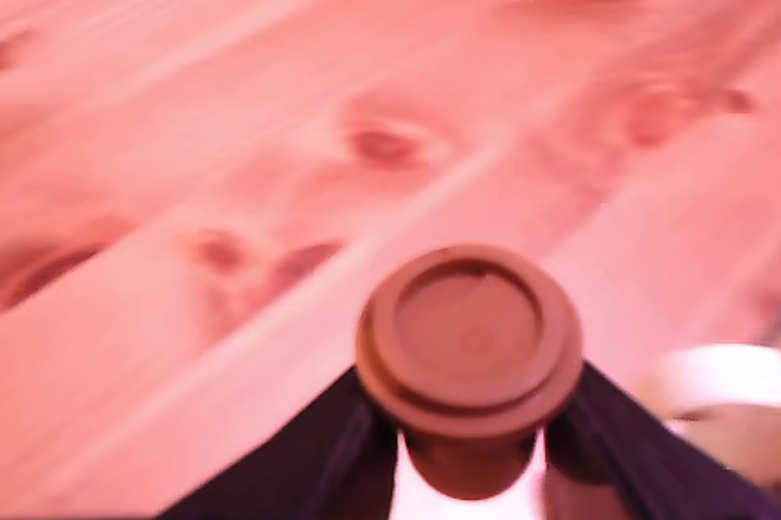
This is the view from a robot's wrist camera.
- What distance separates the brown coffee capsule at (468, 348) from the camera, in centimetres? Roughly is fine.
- Roughly 10 centimetres from the viewpoint.
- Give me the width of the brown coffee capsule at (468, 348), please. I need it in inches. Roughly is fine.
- About 1 inch, judging by the image.
